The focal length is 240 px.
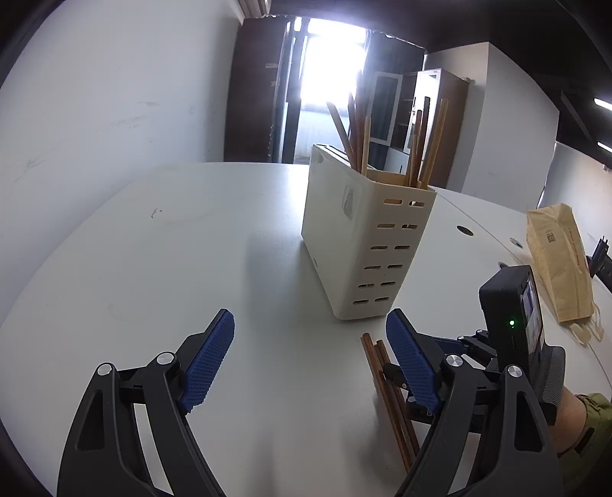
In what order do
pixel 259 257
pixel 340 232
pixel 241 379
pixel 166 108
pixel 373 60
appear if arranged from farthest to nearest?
pixel 373 60 → pixel 166 108 → pixel 259 257 → pixel 340 232 → pixel 241 379

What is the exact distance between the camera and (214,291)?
27.3 centimetres

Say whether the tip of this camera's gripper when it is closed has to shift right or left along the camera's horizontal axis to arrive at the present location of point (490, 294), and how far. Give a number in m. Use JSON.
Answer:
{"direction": "right", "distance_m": 0.103}

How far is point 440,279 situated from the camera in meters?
0.361

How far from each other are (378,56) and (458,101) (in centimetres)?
126.9

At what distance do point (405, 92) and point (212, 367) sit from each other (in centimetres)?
314.1

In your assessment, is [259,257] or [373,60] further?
[373,60]

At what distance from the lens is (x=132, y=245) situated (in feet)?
1.047

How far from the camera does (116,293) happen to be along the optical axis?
0.757ft

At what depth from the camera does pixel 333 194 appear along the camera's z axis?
0.826ft

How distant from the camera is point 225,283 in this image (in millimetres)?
288

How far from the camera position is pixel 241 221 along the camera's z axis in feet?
1.410

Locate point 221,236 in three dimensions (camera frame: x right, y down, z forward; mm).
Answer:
(-152, -28, 380)

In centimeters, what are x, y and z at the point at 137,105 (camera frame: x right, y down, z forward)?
(-62.6, -53.4, 54.7)

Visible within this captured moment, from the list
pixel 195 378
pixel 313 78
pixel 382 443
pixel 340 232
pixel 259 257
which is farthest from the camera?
pixel 313 78

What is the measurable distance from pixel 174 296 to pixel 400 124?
2.988 meters

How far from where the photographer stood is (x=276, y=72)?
161.3 centimetres

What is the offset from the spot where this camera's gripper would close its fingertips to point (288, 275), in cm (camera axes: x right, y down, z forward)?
(-2.9, -0.3, 19.1)

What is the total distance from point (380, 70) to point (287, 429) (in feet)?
11.134

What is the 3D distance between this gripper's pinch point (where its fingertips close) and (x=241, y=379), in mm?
117

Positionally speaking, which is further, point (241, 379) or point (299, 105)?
point (299, 105)

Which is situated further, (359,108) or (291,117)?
(291,117)

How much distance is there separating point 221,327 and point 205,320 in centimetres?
15.9

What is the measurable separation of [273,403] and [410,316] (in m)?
0.201

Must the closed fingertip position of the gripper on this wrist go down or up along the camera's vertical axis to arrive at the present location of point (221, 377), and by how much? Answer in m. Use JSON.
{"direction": "down", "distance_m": 0.080}

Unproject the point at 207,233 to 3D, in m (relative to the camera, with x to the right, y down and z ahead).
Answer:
(-0.180, -0.034, 0.381)

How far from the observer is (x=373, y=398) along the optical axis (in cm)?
18.4
